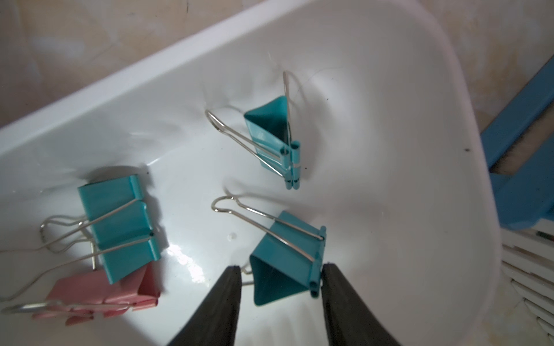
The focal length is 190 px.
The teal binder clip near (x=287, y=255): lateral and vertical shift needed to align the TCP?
Jog 4 mm to the right and 8 mm up.
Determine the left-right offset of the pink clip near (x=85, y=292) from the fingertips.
My estimate is 111 mm to the left.
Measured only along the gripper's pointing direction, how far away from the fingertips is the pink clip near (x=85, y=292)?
6 mm.
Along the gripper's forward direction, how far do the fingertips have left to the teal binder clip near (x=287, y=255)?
Looks like 8 mm.
